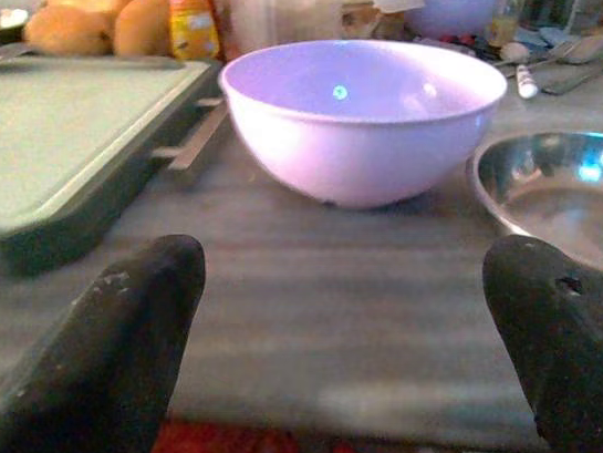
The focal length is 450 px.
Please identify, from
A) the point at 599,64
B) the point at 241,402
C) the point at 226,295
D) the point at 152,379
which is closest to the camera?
the point at 152,379

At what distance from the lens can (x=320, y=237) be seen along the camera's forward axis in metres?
0.213

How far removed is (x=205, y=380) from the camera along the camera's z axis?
152mm

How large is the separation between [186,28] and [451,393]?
1.246 ft

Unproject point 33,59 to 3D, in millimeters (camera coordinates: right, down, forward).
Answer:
(-219, -137, 379)

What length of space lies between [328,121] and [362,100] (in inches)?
4.69

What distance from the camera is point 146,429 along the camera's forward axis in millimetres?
71

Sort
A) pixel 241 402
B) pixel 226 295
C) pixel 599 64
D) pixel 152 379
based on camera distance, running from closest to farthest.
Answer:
pixel 152 379 < pixel 241 402 < pixel 226 295 < pixel 599 64

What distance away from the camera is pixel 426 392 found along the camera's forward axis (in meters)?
0.147

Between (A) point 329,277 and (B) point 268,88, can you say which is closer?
(A) point 329,277

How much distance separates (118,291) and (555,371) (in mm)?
69

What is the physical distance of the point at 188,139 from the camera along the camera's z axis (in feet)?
1.025

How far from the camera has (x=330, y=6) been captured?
0.410 meters

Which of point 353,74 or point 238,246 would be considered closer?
point 238,246

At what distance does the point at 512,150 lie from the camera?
0.778 feet

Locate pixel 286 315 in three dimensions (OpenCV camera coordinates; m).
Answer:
(-0.006, 0.034, 0.175)

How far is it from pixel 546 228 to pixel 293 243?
0.122 meters

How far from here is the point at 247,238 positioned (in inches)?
8.38

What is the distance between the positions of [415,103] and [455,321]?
13.4 centimetres

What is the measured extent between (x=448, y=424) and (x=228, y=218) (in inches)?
5.40

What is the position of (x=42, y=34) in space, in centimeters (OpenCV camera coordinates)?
(-24.1, -17.8, 43.2)

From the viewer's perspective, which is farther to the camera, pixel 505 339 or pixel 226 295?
pixel 226 295

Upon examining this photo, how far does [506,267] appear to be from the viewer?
0.088 metres
